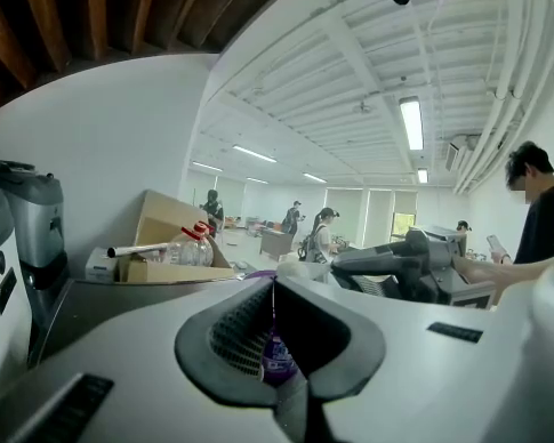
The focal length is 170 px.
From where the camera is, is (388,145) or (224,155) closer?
(388,145)

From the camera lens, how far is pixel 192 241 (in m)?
0.816

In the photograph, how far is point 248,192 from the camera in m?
5.048

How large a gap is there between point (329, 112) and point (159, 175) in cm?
232.6

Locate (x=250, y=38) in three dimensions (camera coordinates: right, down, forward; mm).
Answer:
(-191, -1357, 848)

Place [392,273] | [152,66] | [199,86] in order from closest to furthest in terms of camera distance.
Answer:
[392,273] < [152,66] < [199,86]

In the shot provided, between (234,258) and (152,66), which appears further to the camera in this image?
(234,258)

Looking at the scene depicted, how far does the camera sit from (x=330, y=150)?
361.5cm

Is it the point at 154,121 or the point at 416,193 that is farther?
the point at 416,193

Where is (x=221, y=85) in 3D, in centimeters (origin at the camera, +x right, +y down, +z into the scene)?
(-61.6, -147.9, 147.3)

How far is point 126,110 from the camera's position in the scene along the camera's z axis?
2.735 ft

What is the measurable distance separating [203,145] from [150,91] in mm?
3392

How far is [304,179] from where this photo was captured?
15.083 ft

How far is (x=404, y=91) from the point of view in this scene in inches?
46.25

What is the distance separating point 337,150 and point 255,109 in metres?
2.076

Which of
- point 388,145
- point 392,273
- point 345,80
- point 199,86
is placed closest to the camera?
point 392,273

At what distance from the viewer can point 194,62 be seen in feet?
3.448

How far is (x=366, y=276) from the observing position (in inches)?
7.64

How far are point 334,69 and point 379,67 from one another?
471mm

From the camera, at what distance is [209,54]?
1082mm

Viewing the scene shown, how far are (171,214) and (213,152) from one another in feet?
11.983

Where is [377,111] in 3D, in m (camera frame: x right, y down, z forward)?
(1.390, -1.447, 1.855)

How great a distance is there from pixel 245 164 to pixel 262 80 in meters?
2.968
